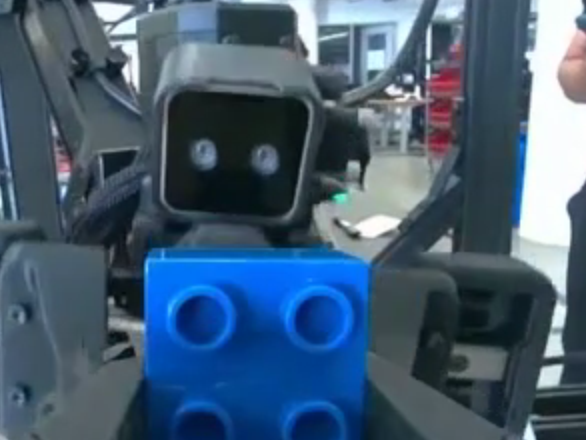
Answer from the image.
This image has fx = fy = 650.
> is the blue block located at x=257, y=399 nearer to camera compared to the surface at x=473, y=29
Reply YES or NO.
YES
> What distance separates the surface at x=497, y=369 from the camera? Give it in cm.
19.0 centimetres
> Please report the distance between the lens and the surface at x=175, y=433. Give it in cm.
8.1 centimetres
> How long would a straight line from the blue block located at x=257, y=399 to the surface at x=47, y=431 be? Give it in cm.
2.8 centimetres
